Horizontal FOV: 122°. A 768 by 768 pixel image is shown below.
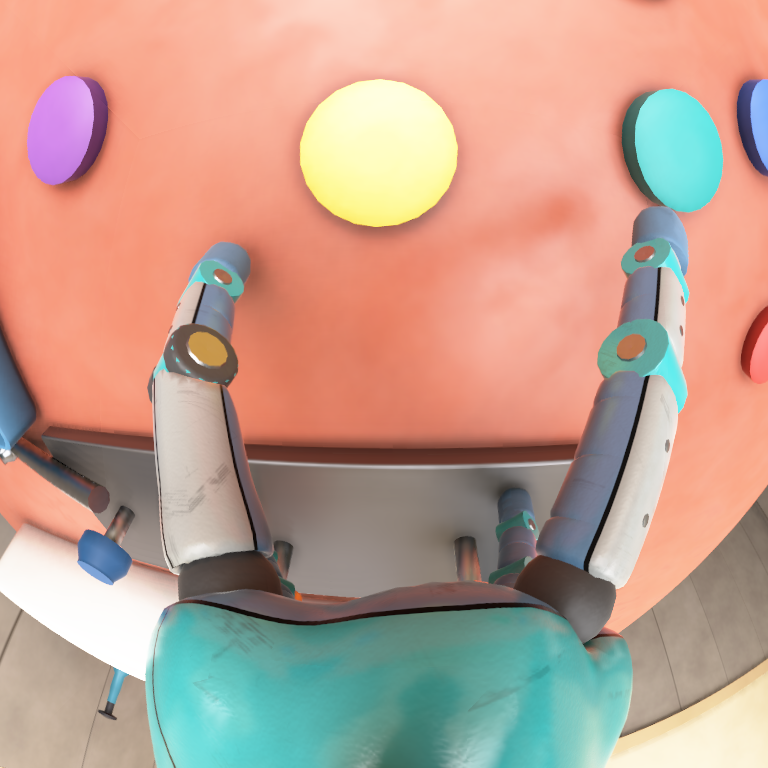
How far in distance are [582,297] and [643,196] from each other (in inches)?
1.76

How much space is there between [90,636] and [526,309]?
0.395 metres

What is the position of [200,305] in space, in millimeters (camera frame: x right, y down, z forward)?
(-39, -17, 69)

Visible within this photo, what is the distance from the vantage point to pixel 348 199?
9.1 centimetres

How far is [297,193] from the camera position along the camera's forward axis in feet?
0.325

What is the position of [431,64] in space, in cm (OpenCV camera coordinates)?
(1.4, -9.2, 7.5)

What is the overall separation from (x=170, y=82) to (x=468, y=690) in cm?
15.5

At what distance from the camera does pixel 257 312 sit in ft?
0.400

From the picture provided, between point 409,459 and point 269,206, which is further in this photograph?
point 409,459

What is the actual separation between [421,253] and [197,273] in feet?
0.220

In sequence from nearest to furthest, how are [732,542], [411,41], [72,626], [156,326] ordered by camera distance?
[411,41] < [156,326] < [72,626] < [732,542]

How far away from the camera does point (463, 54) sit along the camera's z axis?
0.072 meters

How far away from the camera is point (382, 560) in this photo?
18.9 centimetres

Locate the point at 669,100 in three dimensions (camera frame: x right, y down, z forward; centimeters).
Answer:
(8.9, -8.9, 6.2)

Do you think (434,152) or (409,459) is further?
(409,459)

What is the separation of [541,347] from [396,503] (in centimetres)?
9.2

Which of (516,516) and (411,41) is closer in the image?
(411,41)

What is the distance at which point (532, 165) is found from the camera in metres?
0.091

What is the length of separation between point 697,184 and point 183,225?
0.582 ft

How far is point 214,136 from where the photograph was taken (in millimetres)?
87

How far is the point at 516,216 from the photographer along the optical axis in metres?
0.100

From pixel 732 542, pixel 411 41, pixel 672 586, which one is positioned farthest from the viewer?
pixel 732 542

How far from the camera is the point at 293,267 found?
0.113 meters
